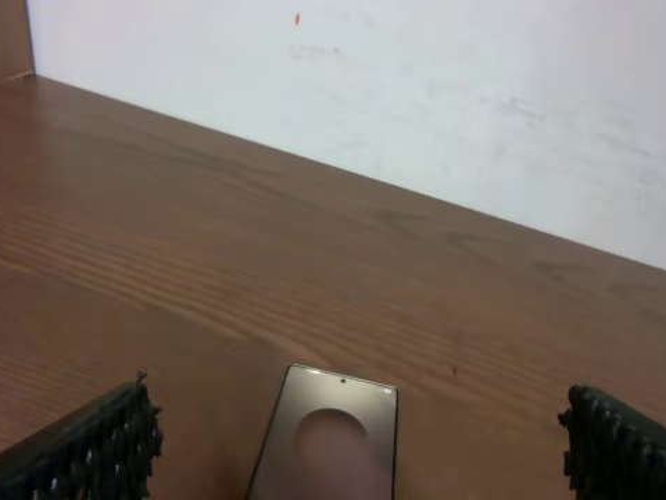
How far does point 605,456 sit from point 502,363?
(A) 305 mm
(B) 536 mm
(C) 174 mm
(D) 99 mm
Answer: (A) 305 mm
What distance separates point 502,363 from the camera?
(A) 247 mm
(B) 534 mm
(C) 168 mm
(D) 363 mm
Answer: (D) 363 mm
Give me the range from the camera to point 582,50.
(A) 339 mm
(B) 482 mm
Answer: (B) 482 mm
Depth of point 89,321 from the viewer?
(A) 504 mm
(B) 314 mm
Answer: (B) 314 mm
